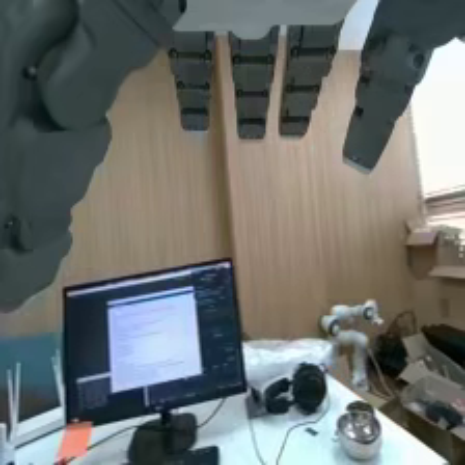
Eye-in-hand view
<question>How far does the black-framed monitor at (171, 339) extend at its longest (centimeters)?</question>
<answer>53.2 centimeters</answer>
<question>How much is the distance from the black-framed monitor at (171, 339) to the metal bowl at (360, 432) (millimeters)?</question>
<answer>565 millimeters</answer>
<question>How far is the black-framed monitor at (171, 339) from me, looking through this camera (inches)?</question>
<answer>35.2 inches</answer>
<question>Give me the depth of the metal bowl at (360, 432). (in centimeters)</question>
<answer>72.3 centimeters</answer>
